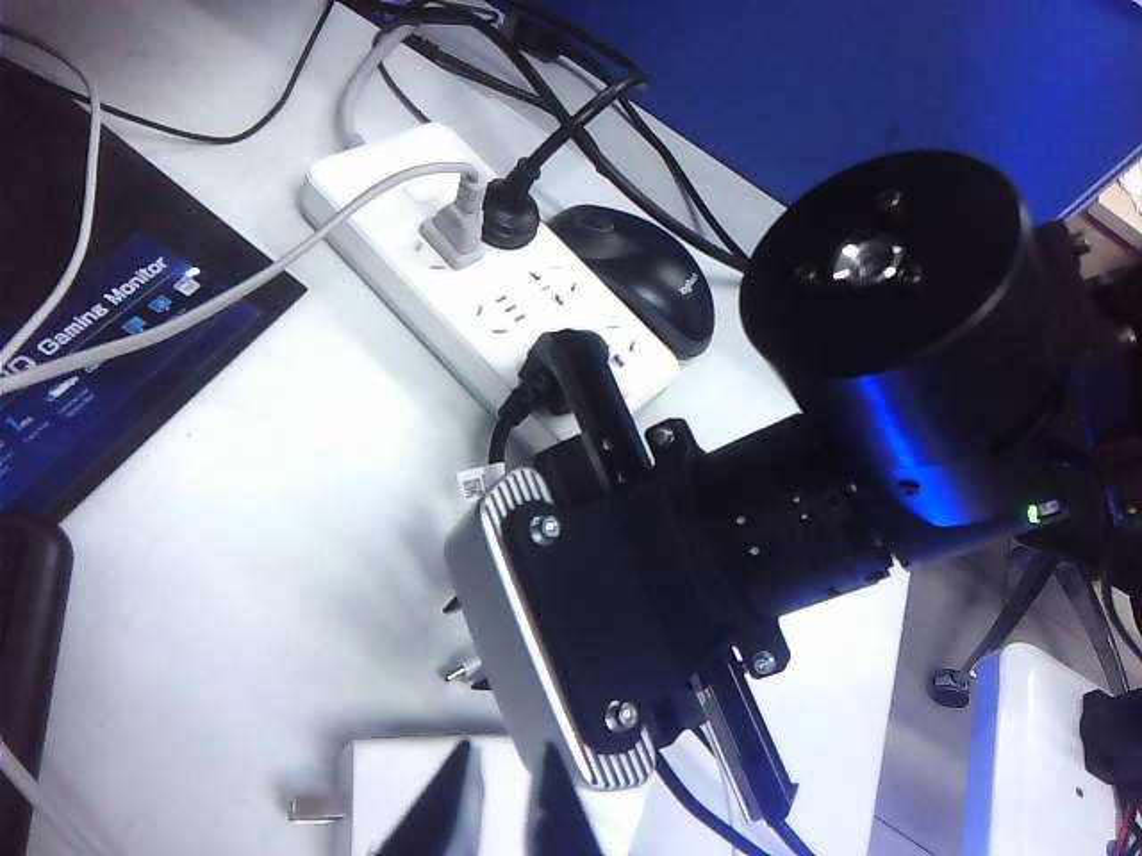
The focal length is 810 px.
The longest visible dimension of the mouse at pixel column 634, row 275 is 0.098 m.
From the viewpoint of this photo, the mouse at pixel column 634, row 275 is 0.421 m away.
